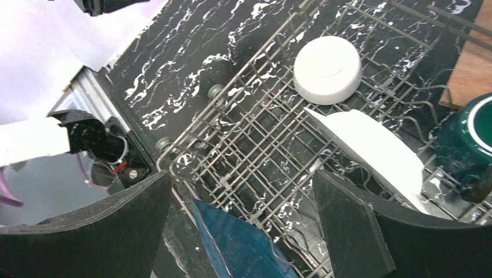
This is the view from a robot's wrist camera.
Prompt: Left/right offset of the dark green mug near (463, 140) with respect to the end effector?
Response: Should be 23.6 cm right.

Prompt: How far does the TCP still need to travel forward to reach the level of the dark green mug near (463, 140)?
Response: Approx. 8.8 cm.

